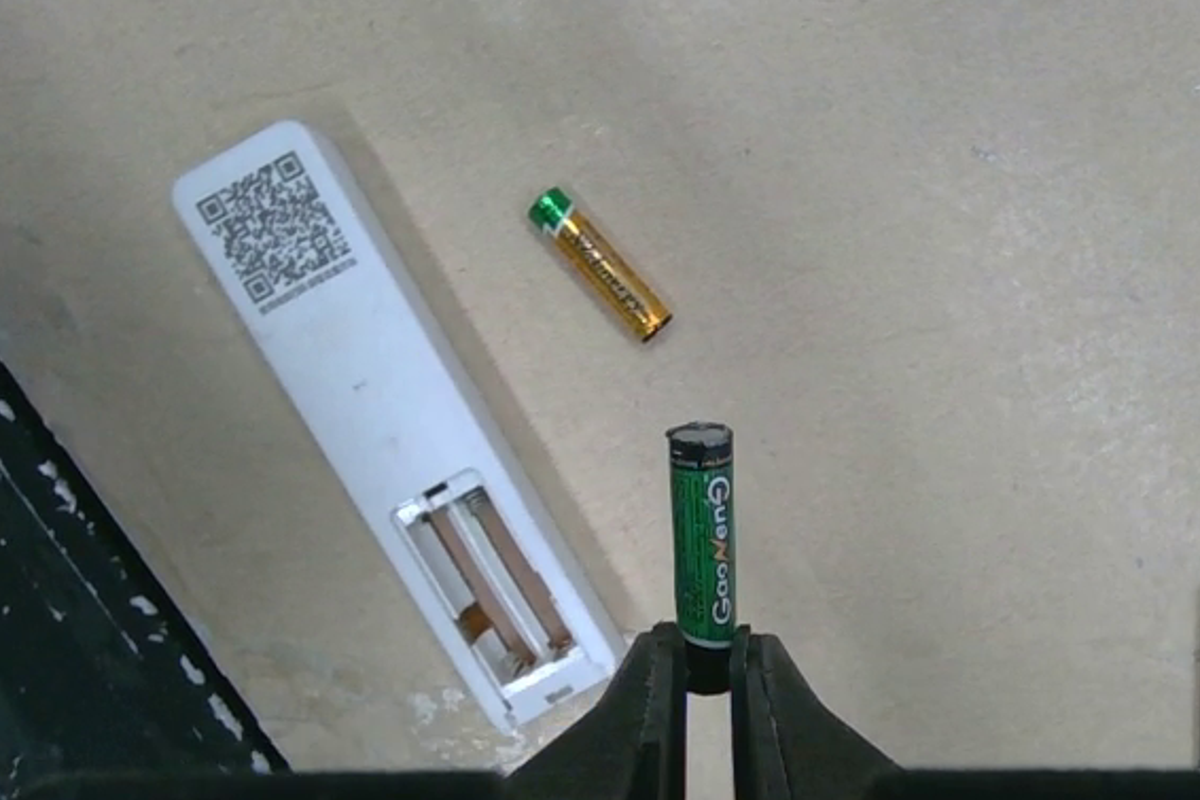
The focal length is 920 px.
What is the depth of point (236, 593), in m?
0.236
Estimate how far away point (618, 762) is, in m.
0.084
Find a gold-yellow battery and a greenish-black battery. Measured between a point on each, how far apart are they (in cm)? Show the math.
Gold-yellow battery: pixel (554, 215), depth: about 22.0 cm
Greenish-black battery: pixel (704, 438), depth: about 13.6 cm
Difference in the image plane: about 6.7 cm
Depth difference = 22.0 - 13.6 = 8.4 cm
Distance = sqrt(difference in the image plane^2 + depth difference^2) = sqrt(6.7^2 + 8.4^2) = 10.7 cm
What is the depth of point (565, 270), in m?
0.230
